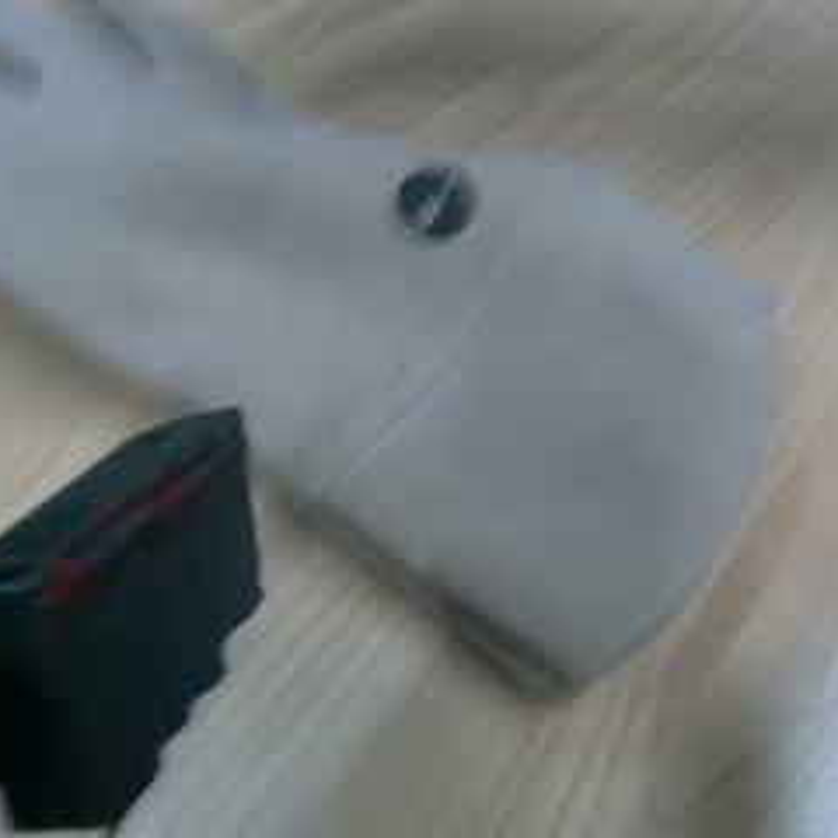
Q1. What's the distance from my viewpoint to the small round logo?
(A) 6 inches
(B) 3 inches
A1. (A) 6 inches

